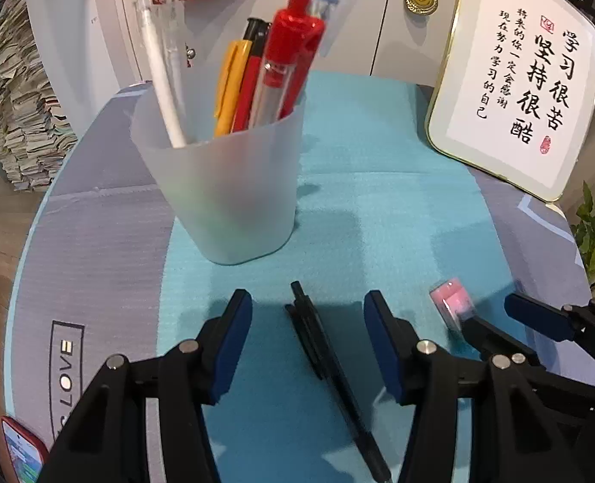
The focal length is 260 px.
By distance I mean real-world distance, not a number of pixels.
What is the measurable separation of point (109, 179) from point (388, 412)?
0.271m

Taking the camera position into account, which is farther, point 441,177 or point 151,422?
point 441,177

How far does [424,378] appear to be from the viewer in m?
0.065

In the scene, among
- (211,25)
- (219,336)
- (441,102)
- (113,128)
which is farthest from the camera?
(211,25)

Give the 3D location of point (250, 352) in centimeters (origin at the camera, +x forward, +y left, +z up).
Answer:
(13.1, 2.6, -6.0)

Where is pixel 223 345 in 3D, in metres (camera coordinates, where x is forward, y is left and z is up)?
(0.082, 0.025, -0.035)

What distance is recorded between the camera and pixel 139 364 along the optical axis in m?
0.072

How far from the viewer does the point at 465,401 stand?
0.114 metres

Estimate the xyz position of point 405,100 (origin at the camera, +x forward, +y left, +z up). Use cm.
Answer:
(25.4, -12.3, 16.3)

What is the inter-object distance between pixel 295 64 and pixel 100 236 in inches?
7.29

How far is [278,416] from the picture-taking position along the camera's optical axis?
11.5 centimetres

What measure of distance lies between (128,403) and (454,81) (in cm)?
28.8

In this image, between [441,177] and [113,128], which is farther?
[113,128]

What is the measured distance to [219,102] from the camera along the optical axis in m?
0.109

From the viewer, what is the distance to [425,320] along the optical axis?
14.1 cm

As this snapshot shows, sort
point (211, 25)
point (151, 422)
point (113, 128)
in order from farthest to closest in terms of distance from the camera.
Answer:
point (211, 25) → point (113, 128) → point (151, 422)

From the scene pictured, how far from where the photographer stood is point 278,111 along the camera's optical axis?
0.076 meters

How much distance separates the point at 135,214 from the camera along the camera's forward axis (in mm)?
169

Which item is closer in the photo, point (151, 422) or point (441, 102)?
point (151, 422)

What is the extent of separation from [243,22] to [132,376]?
1.770 feet

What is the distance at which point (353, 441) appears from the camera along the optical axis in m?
0.108

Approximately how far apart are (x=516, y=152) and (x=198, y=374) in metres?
0.297

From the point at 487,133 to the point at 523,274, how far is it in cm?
13.2
